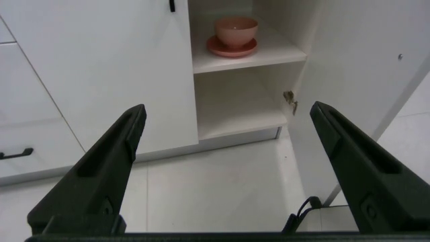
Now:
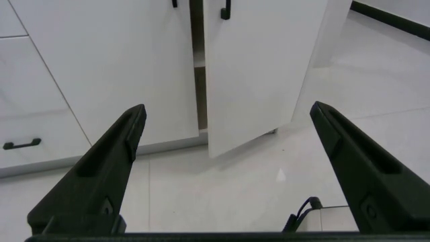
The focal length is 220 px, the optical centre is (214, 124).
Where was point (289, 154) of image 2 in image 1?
[292, 160]
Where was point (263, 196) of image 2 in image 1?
[265, 205]
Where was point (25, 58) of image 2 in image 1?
[13, 66]
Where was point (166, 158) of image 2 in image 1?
[165, 166]
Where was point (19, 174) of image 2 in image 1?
[11, 184]
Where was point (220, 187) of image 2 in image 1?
[221, 196]
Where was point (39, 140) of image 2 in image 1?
[31, 149]
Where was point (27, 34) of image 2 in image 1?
[15, 41]
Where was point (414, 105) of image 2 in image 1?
[418, 107]
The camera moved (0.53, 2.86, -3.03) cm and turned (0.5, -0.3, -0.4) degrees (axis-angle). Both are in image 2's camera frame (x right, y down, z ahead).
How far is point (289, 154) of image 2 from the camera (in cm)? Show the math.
In image 1: (292, 160)
Lens distortion: small
Without the rotation = (292, 160) rotated by (-0.5, 0.3, 0.4) degrees = (293, 163)
Parallax in y = 163 - 154 = 9 px, too small to triangulate
Depth: about 89.1 cm
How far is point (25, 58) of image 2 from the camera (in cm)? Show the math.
In image 1: (13, 66)
Lens distortion: small
Without the rotation = (13, 66) rotated by (-0.5, 0.3, 0.4) degrees = (16, 67)
Parallax in x = 16 - 25 = -9 px, too small to triangulate
Depth: about 53.9 cm
